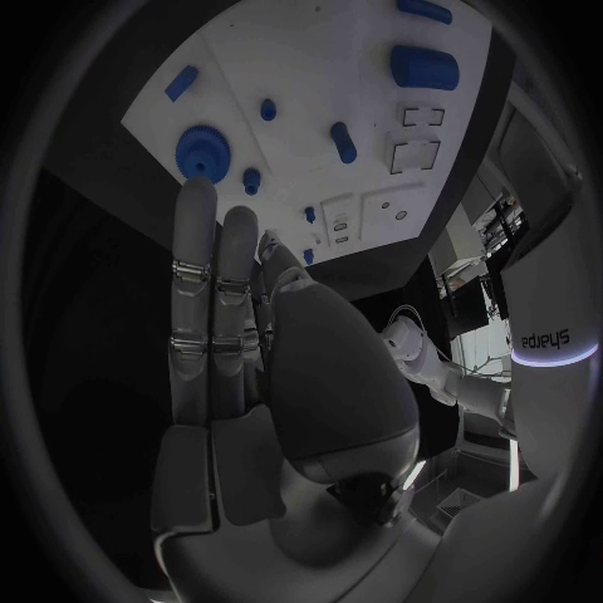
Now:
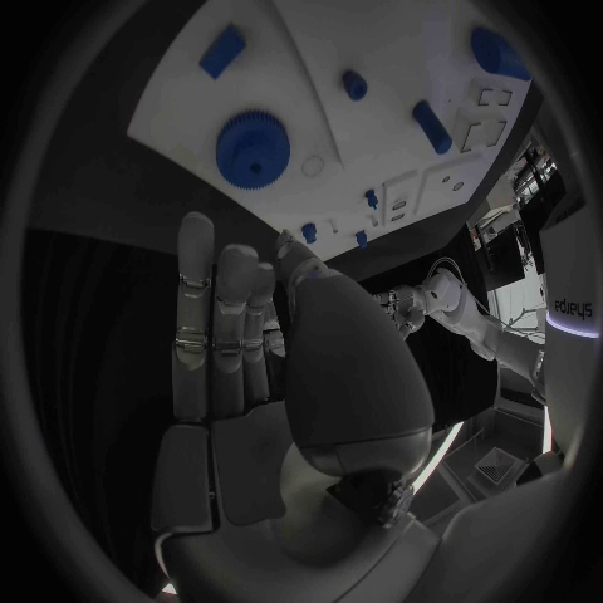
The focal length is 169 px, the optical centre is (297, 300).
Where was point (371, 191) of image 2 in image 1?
[310, 208]
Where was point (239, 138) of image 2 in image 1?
[191, 143]
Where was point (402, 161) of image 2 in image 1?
[336, 181]
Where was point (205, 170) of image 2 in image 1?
[168, 162]
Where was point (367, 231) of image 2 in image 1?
[314, 251]
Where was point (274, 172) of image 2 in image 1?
[216, 174]
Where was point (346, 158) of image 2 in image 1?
[274, 170]
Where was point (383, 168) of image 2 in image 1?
[318, 187]
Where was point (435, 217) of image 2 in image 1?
[385, 249]
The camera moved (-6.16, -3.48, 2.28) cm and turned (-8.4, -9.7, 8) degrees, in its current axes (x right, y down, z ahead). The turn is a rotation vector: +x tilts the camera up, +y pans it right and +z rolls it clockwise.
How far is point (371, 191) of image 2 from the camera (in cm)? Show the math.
Match in image 1: (310, 208)
Lens distortion: too large to triangulate
Estimated depth ≈ 20.0 cm
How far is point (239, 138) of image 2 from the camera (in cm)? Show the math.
Match in image 1: (191, 143)
Lens distortion: too large to triangulate
Estimated depth ≈ 9.7 cm
